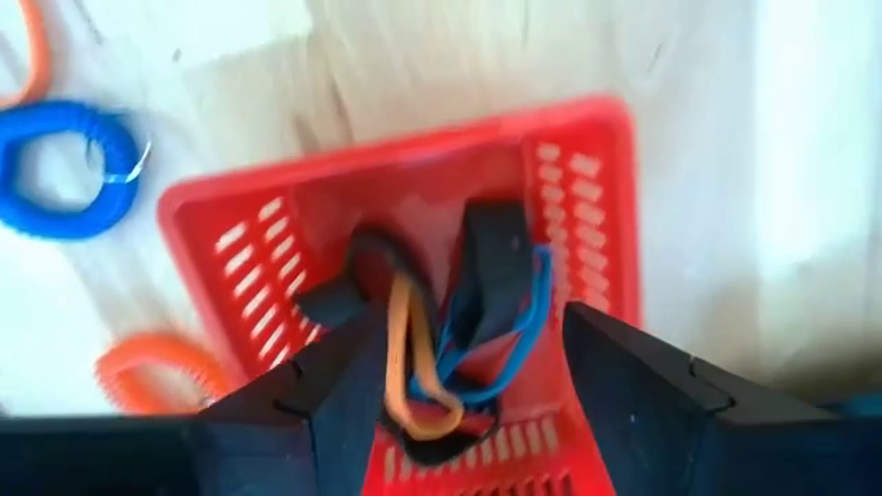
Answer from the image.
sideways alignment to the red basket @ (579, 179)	right 1.2 in
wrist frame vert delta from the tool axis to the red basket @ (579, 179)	up 1.1 in
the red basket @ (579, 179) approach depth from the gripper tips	1.2 in
